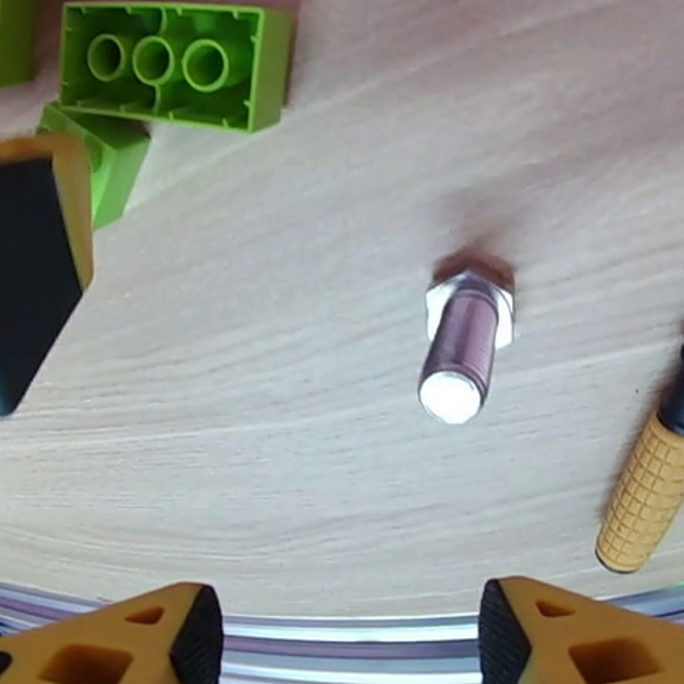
Vertical offset of the green brick at (117, 142) w.r.t. gripper axis, end-effector frame.
Should be 0.05m up.
What lateral correction lines the TCP up with the green lego at (208, 65)?
0.04m to the left, roughly.
Gripper-frame vertical error to the green lego at (208, 65)?
I'd say 0.07m up.
Where does the green brick at (117, 142) sit, left or right, with respect to the gripper?
I'm going with left.
how far ahead along the gripper direction is the green lego at (208, 65)
0.10m or so.
